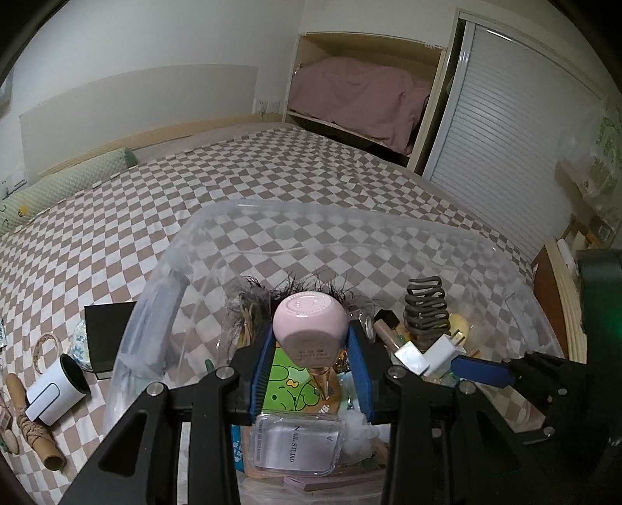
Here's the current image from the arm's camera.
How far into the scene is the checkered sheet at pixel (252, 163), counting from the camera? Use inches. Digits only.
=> 30.2
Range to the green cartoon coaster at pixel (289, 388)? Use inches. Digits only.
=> 7.6
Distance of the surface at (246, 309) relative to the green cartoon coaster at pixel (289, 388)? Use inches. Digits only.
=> 3.8
